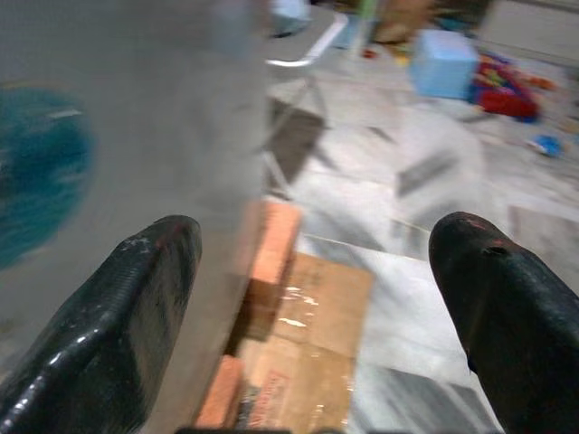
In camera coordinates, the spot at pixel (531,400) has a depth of 0.063 m.
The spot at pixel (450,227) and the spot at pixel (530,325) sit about 0.034 m from each other.
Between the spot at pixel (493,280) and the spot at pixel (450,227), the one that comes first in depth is the spot at pixel (493,280).
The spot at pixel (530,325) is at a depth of 0.063 m.
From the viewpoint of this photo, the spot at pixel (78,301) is 0.061 m away.
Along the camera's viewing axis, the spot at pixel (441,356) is 0.888 m out.
